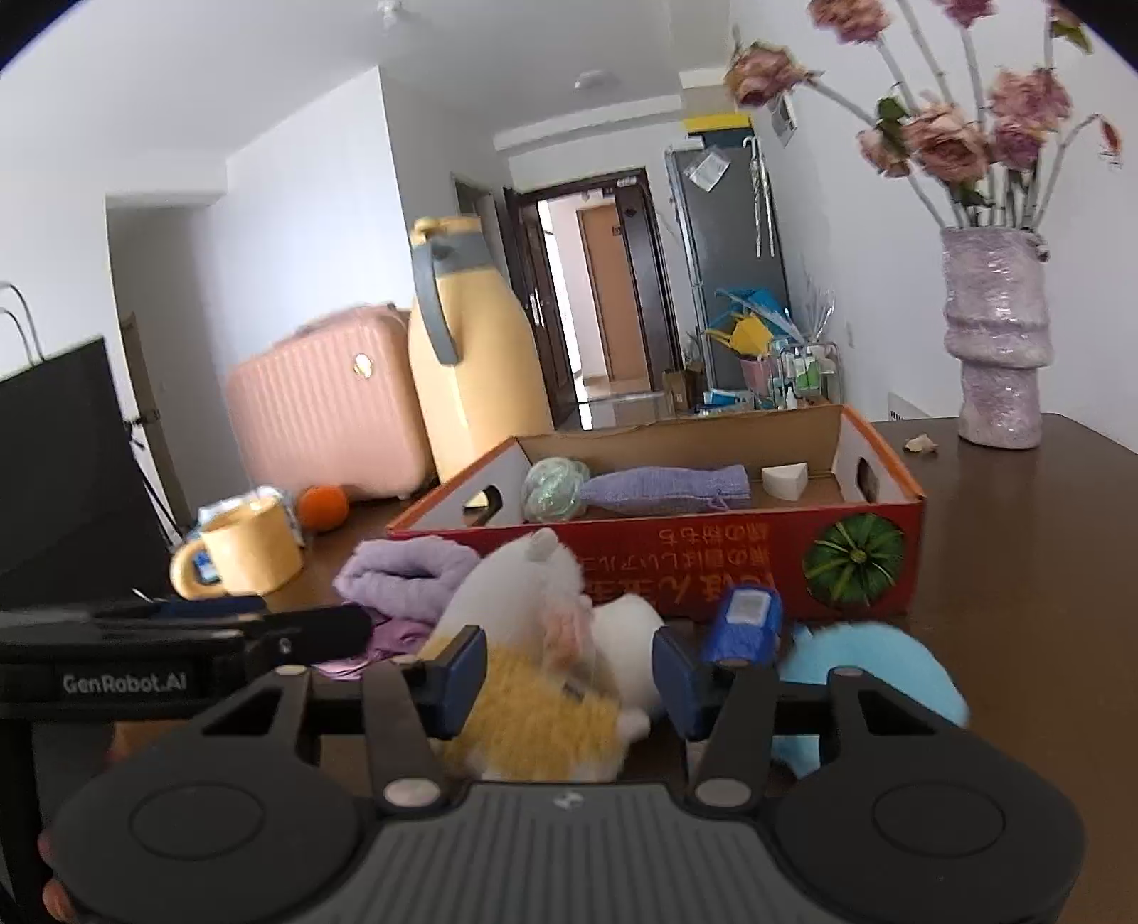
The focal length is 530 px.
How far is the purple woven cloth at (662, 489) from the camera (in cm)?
43.2
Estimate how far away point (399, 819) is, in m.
0.055
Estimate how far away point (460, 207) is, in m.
3.277
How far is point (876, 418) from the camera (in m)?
1.499
